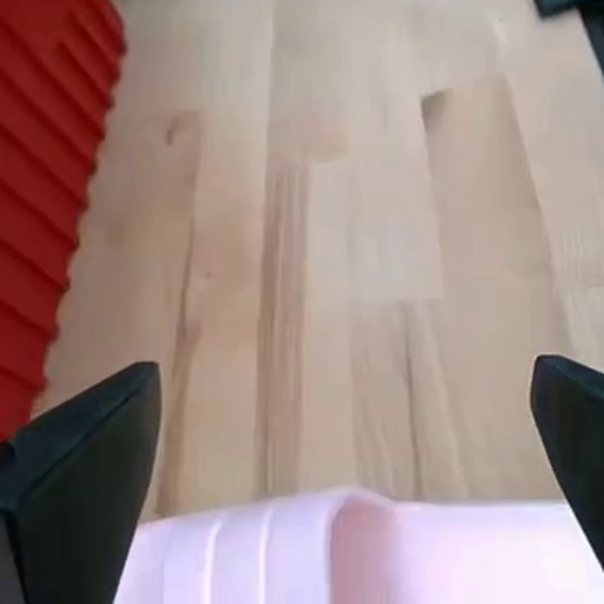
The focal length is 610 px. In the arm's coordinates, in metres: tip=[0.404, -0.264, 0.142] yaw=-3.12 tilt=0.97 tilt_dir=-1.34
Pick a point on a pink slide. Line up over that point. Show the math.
Pink slide: pixel (370, 550)
Spot straight below the gripper: (426, 519)
Error right in the image ≈ -0.020 m
Error up in the image ≈ -0.010 m
Image right, in the arm's axes = (cos(yaw), sin(yaw)) = (cos(-3.12), sin(-3.12)) = (-1.000, -0.022)
Image up, in the arm's axes = (-sin(yaw), cos(yaw)) = (0.022, -1.000)
Move = error right × image right + error up × image up = -0.020 × (-1.000, -0.022) + (-0.010) × (0.022, -1.000) = (0.020, 0.010) m
Target = tip + move = (0.404, -0.264) + (0.020, 0.010) = (0.424, -0.254) m
Distance to move = √(0.020² + 0.010²) = 0.022 m
Lined up already (within 0.02 m)? 0.022 ≥ 0.02, so no
